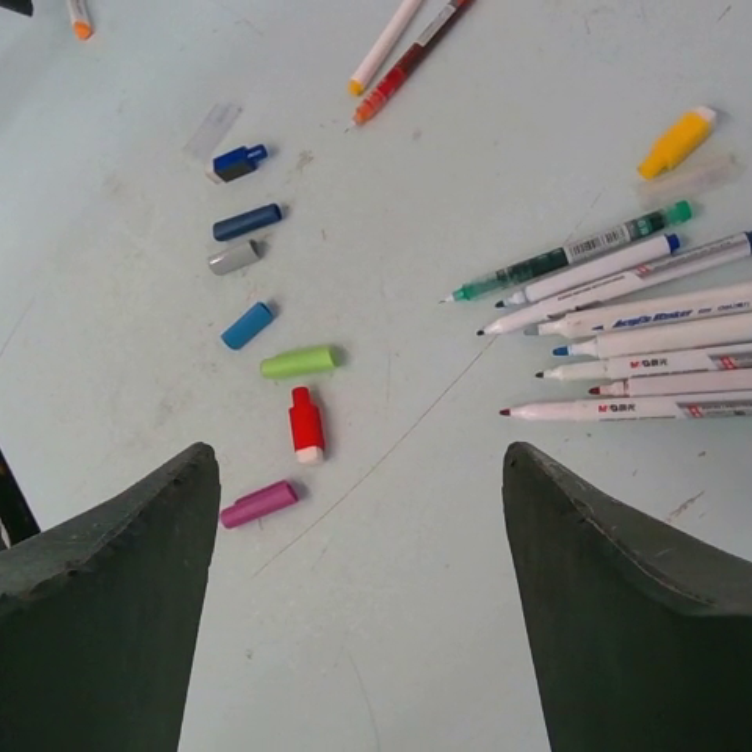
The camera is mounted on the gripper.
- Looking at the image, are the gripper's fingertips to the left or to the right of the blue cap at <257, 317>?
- right
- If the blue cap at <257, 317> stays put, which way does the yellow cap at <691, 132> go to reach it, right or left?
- left
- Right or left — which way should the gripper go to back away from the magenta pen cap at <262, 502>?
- right
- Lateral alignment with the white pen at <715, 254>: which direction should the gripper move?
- right
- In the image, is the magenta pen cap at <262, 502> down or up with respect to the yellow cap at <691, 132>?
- down
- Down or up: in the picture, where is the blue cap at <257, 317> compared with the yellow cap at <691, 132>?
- down
